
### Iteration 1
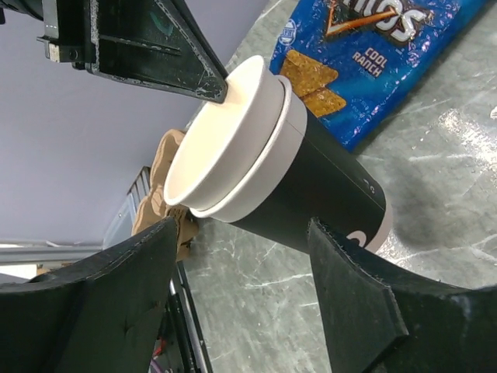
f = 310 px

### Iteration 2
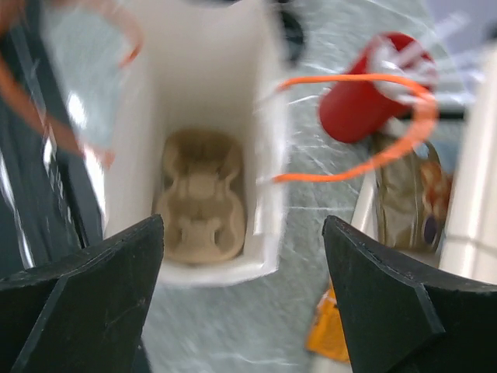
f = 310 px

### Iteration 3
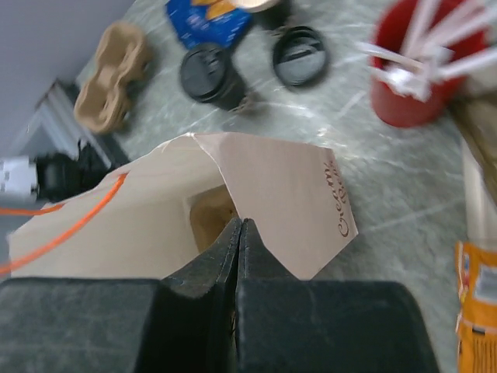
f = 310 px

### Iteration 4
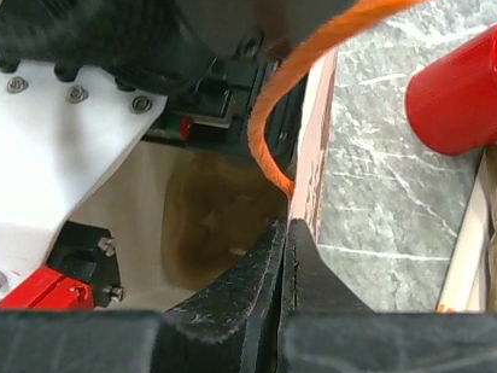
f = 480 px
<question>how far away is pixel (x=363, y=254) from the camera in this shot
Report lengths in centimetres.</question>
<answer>46 centimetres.</answer>
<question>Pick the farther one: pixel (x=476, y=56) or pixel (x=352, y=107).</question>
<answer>Pixel (x=352, y=107).</answer>
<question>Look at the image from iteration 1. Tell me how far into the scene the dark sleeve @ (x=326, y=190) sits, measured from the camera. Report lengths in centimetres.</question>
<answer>16 centimetres.</answer>
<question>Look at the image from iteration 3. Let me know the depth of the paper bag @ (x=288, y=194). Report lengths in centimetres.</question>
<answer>21 centimetres.</answer>
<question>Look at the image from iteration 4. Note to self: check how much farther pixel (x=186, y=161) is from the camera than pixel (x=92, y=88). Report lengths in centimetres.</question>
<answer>18 centimetres.</answer>
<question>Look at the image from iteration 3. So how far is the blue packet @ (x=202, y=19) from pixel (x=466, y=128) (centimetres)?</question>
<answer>46 centimetres.</answer>
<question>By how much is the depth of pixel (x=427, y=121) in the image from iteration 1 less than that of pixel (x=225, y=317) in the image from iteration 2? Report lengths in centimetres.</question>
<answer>18 centimetres.</answer>
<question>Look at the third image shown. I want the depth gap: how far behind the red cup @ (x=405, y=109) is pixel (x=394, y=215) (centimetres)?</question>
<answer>7 centimetres.</answer>
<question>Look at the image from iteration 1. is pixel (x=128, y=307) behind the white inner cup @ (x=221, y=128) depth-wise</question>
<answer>No.</answer>
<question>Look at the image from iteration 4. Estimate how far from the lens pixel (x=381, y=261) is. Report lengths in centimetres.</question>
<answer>47 centimetres.</answer>
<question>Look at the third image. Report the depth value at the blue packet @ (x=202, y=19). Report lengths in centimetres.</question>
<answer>55 centimetres.</answer>
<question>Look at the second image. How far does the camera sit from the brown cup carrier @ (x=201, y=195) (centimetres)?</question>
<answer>39 centimetres.</answer>
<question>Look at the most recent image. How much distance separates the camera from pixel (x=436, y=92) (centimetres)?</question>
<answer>45 centimetres.</answer>
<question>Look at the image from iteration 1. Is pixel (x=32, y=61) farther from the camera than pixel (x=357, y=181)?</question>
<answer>Yes.</answer>
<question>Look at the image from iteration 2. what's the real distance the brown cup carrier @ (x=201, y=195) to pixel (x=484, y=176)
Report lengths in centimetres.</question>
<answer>31 centimetres.</answer>
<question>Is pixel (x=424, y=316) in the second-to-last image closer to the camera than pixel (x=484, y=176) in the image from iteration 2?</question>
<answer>No.</answer>
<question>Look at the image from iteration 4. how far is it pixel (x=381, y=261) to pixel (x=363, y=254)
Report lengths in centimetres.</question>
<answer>2 centimetres.</answer>
